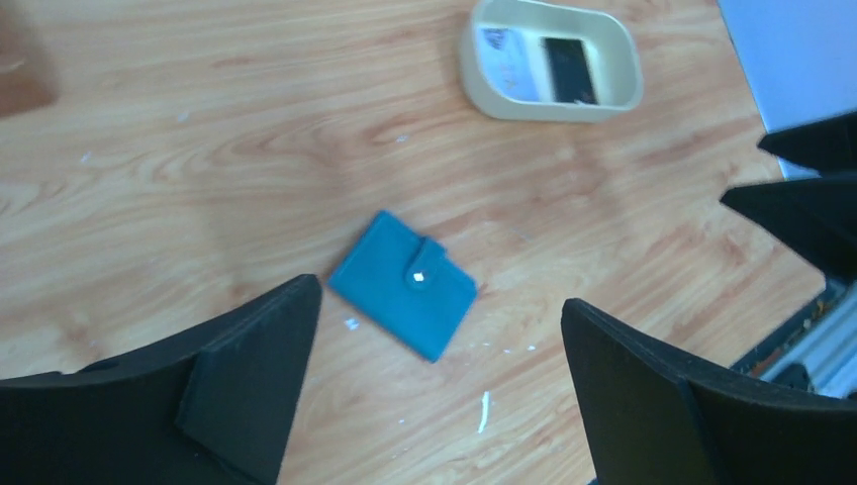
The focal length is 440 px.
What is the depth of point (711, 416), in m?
0.07
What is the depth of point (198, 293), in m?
0.30
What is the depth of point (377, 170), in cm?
36.2
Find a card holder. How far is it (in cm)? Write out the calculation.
Location: (404, 283)
Edges: (355, 243), (460, 323)
Span in the image = √((460 - 355)² + (323 - 243)²) = 132 px
Physical span ≈ 10.5 cm
Distance = focal length · physical span / span in the image = 440 · 10.5 / 132 = 35.0 cm
